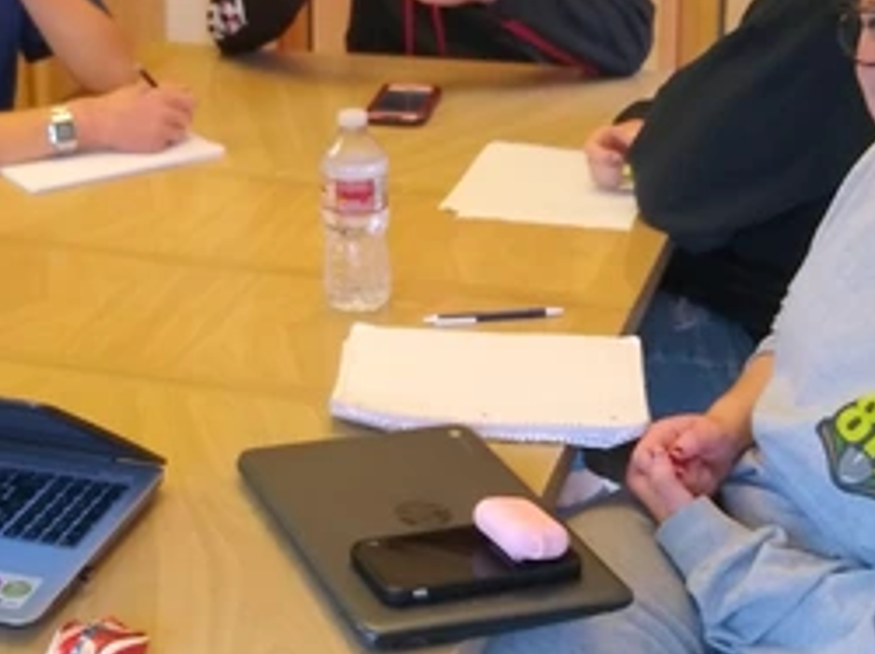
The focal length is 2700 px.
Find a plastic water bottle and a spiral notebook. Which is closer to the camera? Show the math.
Plastic water bottle: pixel (355, 218), depth ≈ 235.1 cm
Spiral notebook: pixel (495, 382), depth ≈ 212.4 cm
Comparison: 212.4 < 235.1
Answer: spiral notebook
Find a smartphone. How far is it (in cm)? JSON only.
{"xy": [449, 568], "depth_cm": 180.7}
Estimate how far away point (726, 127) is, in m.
2.438
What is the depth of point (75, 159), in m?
2.768
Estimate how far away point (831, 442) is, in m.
2.014
